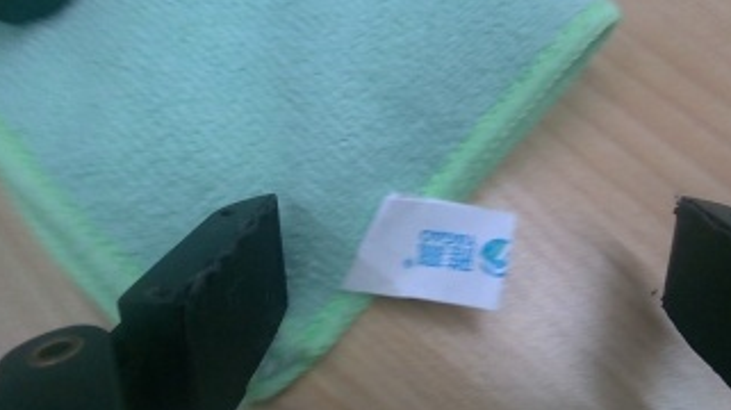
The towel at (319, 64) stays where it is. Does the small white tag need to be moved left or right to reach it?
Left.
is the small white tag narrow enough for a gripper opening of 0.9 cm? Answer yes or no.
No.
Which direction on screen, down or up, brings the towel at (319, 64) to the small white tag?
Down.
